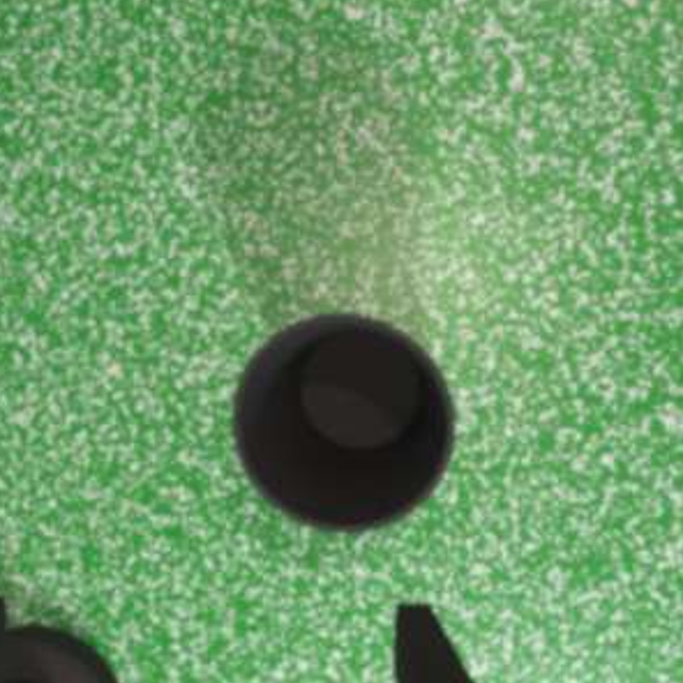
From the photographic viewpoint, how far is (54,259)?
1.478ft

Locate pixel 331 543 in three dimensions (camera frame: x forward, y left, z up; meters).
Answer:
(0.453, 0.005, -0.094)

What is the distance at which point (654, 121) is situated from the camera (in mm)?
413

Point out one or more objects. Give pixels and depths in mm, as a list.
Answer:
- cup (342,423): 441 mm

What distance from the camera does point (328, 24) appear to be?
0.422 meters

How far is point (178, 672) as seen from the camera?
47.1cm

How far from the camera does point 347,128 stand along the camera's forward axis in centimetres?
42.7

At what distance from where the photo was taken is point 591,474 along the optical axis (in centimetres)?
43.6

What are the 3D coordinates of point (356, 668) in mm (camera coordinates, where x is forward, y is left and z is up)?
(460, -7, -154)

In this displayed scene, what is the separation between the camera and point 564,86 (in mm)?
415

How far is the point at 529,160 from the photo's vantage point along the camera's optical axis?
0.421 metres
